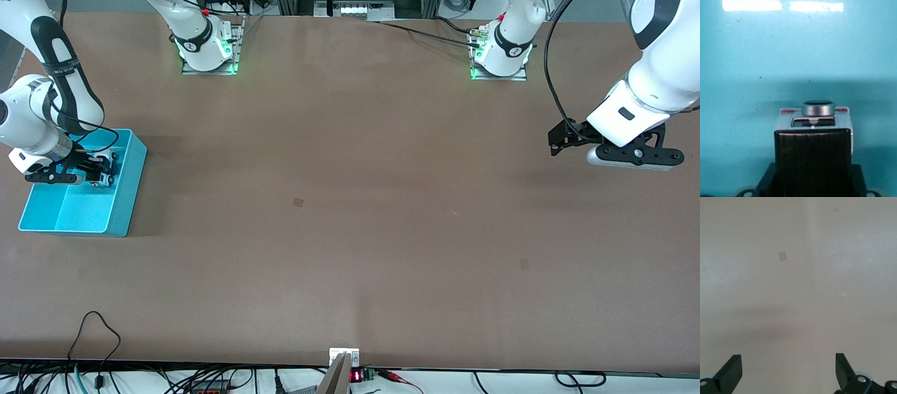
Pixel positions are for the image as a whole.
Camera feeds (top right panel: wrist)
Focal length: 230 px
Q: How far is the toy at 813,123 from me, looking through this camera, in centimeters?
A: ~14.3 cm
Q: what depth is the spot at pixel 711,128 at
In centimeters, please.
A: ~19.2 cm
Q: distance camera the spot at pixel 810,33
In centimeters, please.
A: ~17.1 cm
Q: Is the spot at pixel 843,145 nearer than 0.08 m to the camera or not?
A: nope
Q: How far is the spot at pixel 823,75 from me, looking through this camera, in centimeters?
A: ~17.7 cm
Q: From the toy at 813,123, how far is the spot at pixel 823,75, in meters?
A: ~0.049 m
